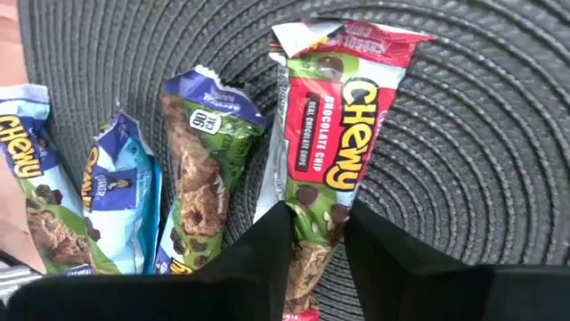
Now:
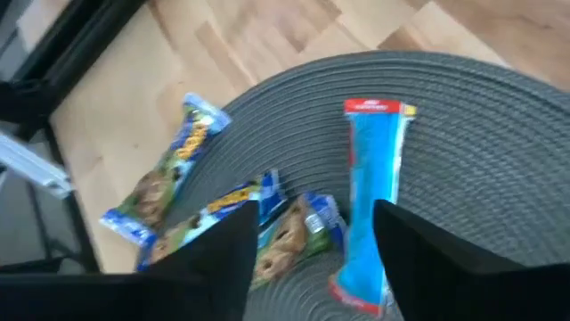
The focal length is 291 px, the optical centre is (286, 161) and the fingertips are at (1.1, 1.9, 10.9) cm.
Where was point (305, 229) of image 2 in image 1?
[198, 139]
